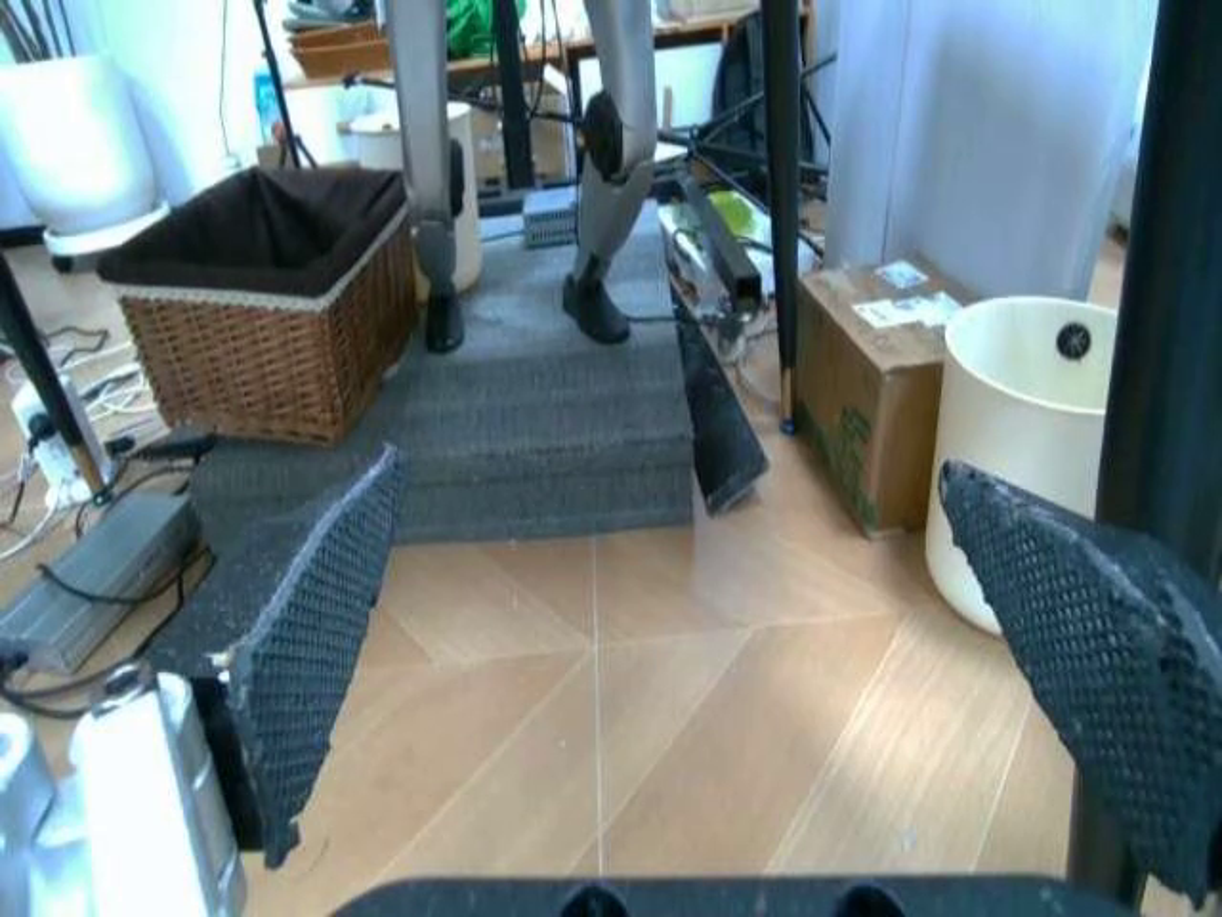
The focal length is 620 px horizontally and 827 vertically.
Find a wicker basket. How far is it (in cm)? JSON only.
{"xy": [239, 362], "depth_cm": 92.7}
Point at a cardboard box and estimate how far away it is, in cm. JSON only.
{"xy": [867, 373], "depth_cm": 83.2}
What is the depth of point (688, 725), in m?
0.704
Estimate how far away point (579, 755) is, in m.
0.691
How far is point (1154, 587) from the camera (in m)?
0.083
